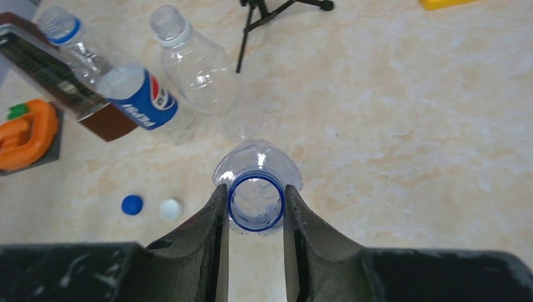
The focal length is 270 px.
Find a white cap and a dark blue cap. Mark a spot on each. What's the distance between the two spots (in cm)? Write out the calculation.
White cap: pixel (171, 209), depth: about 38.3 cm
Dark blue cap: pixel (132, 202), depth: about 40.4 cm
Offset across the image: about 6.6 cm
Depth offset = 40.4 - 38.3 = 2.1 cm
Straight-line distance = sqrt(offset across the image^2 + depth offset^2) = sqrt(6.6^2 + 2.1^2) = 6.9 cm
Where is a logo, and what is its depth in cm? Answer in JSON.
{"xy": [161, 102], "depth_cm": 34.1}
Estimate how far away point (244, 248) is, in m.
0.354
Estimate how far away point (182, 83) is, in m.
0.266
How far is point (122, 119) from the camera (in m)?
0.439
